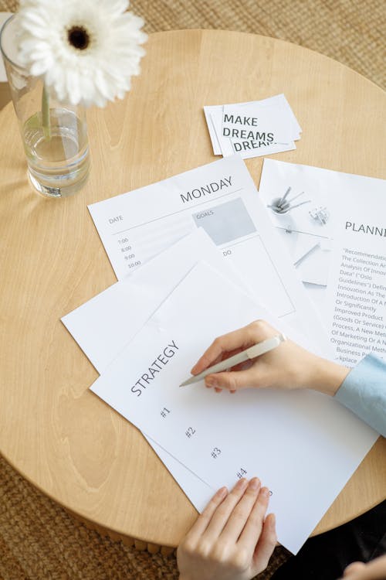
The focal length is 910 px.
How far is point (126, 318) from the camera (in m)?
1.109
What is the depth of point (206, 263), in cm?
113.8
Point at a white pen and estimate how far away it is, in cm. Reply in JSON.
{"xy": [238, 358], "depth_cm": 105.4}
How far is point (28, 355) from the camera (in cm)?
109.0
